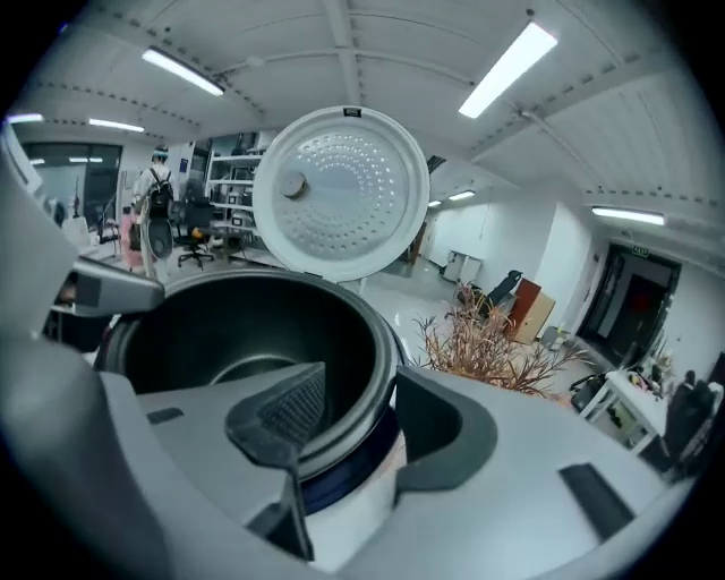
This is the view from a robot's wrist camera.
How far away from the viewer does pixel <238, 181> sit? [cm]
roughly 222 centimetres
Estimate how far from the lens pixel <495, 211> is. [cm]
roughly 311 centimetres
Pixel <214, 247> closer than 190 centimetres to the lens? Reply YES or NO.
NO
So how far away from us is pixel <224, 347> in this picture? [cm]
roughly 15 centimetres
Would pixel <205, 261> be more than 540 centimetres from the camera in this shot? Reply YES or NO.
NO
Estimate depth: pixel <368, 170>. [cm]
roughly 22 centimetres
